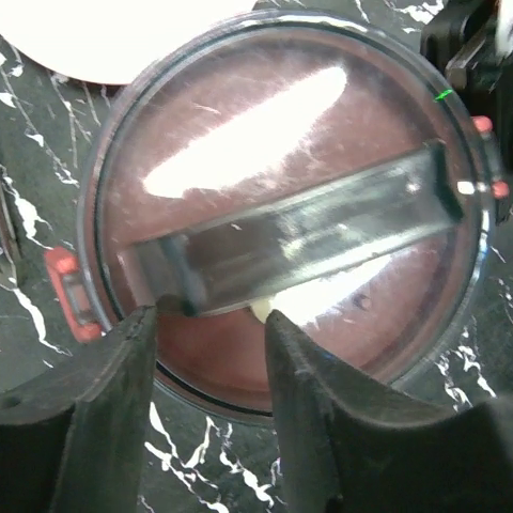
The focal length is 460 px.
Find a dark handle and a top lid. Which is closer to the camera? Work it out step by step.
Dark handle: pixel (307, 224), depth: about 13.6 cm
Top lid: pixel (232, 107), depth: about 15.8 cm
Comparison: 13.6 < 15.8
Closer: dark handle
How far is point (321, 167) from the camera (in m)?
0.161
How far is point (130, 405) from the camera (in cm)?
10.0
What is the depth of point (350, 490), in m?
0.060
